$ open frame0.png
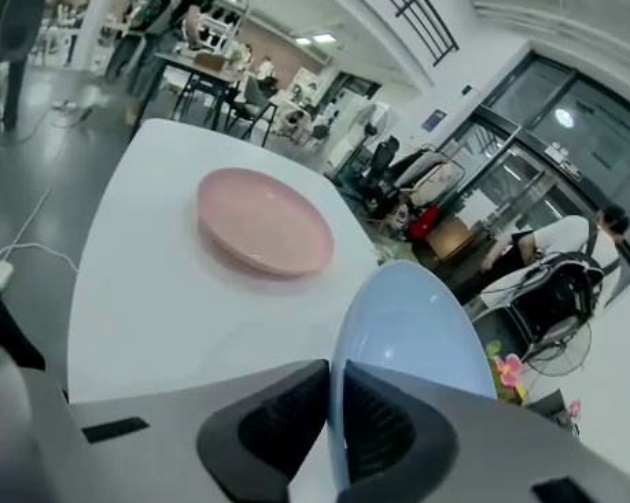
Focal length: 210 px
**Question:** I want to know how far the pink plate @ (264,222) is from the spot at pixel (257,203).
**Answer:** Roughly 0.05 m.

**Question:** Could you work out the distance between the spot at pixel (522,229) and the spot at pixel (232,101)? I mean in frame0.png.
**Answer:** Roughly 4.88 m.

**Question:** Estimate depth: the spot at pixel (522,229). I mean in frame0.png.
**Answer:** Roughly 2.20 m.

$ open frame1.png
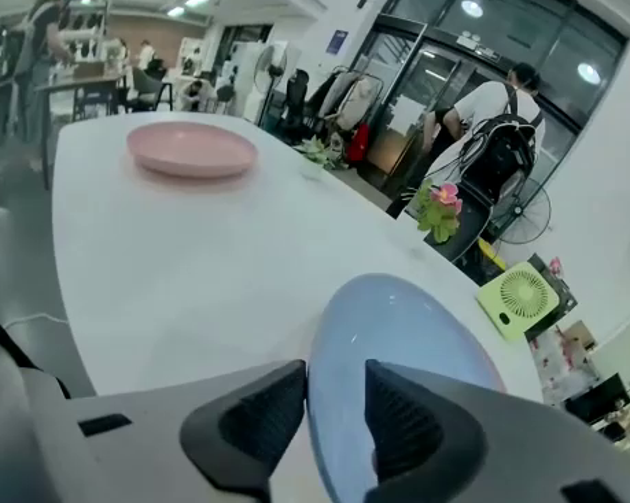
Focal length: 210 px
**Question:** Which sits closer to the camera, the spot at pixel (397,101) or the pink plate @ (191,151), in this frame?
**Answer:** The pink plate @ (191,151).

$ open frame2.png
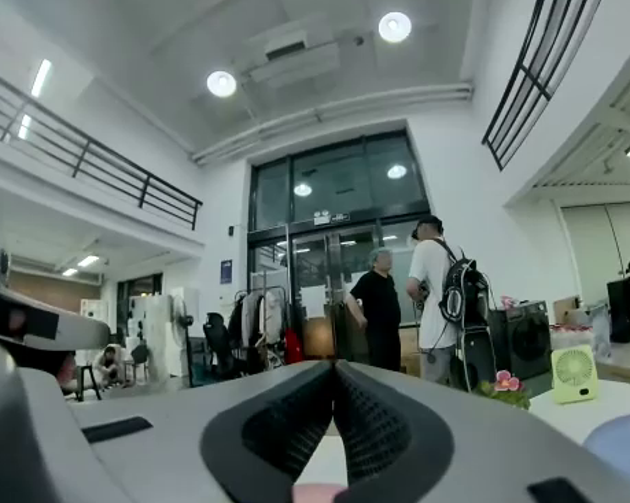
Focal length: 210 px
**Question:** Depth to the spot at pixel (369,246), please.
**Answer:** Roughly 3.71 m.

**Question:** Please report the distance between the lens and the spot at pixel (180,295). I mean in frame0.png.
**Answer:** Roughly 0.21 m.

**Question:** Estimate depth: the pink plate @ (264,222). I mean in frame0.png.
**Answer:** Roughly 0.36 m.

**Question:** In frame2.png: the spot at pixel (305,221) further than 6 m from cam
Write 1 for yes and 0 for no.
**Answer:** 0

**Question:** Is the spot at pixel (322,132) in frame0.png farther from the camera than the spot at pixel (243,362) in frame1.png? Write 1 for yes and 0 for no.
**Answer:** 1

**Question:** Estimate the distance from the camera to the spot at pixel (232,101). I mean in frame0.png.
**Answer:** Roughly 2.91 m.

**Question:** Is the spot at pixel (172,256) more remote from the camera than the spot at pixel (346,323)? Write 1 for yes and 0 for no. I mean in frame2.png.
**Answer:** 1

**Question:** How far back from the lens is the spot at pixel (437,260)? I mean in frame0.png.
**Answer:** Roughly 3.27 m.

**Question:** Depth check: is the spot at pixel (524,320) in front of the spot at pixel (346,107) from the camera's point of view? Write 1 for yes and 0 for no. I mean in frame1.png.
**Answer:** 1

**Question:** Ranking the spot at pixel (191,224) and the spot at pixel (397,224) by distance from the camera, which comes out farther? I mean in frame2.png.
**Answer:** The spot at pixel (191,224).

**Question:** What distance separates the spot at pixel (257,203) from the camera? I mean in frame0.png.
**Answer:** Roughly 0.38 m.

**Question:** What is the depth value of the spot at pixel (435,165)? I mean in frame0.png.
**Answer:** Roughly 2.98 m.

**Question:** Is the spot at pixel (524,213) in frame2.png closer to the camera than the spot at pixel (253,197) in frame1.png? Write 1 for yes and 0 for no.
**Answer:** 0

